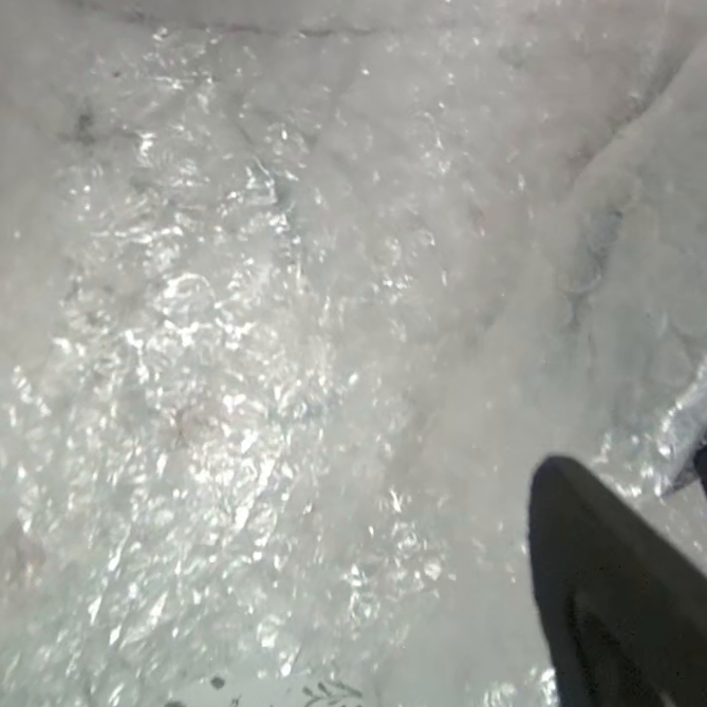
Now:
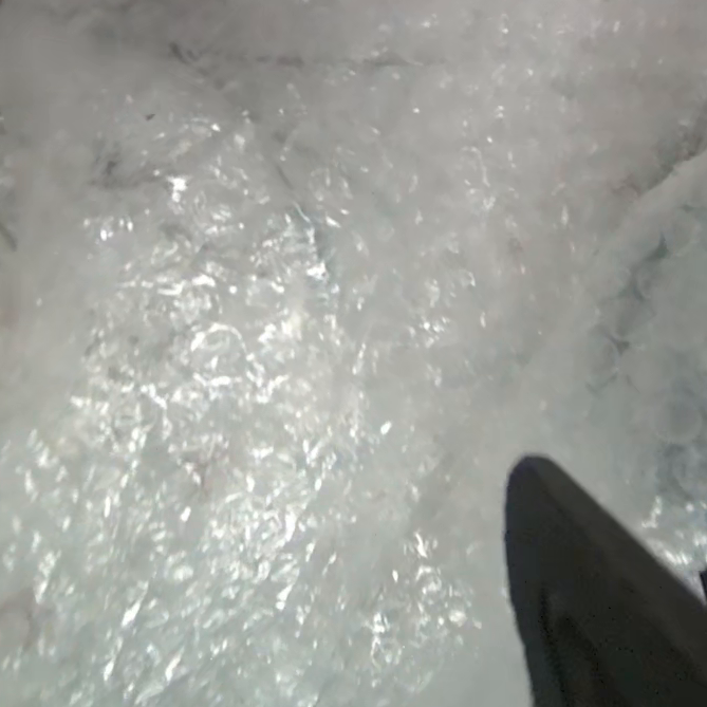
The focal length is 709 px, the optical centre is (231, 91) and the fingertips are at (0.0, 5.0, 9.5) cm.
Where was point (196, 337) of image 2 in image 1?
[168, 285]
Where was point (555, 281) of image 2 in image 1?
[514, 245]
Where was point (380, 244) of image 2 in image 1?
[339, 200]
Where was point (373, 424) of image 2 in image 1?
[341, 375]
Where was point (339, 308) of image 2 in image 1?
[302, 259]
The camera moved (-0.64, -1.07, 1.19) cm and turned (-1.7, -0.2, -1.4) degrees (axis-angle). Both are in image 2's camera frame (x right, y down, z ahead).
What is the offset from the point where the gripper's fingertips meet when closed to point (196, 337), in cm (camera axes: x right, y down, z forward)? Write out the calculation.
Match in image 1: (168, 285)
Lens distortion: small
Without the rotation = (168, 285) rotated by (1.7, 0.2, 1.4) degrees = (167, 261)
Parallax in y = 261 - 337 = -76 px
Pixels from centre = 261 - 91 = 170 px
Depth = (focal length * move down - pixels from centre * move ahead) / parallax = (709 * (-1.07) - 170 * 1.19) / (-76) = (-758.63 - 202.3) / (-76) = -960.93 / (-76) = 12.6 cm
Right of the camera ≈ -0.6 cm
Down from the camera ≈ 4.1 cm
From the fingertips = (right, down, depth) - fingertips = (-0.6, 4.1, 12.6) - (0.0, 5.0, 9.5) = (-0.6, -0.9, 3.1) cm
If I closed now, would that point be between the fingertips? no
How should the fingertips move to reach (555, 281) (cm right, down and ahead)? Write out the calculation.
Match in image 1: (514, 245)
Lens distortion: small
Without the rotation = (514, 245) rotated by (1.7, 0.2, 1.4) degrees = (512, 230)
Parallax in y = 230 - 281 = -51 px
Pixels from centre = 230 - 91 = 139 px
Depth = (focal length * move down - pixels from centre * move ahead) / parallax = (709 * (-1.07) - 139 * 1.19) / (-51) = (-758.63 - 165.41) / (-51) = -924.04 / (-51) = 18.1 cm
Right of the camera ≈ 8.3 cm
Down from the camera ≈ 4.6 cm
From the fingertips = (right, down, depth) - fingertips = (8.3, 4.6, 18.1) - (0.0, 5.0, 9.5) = (8.3, -0.4, 8.6) cm
If I closed now, would that point be between the fingertips? no
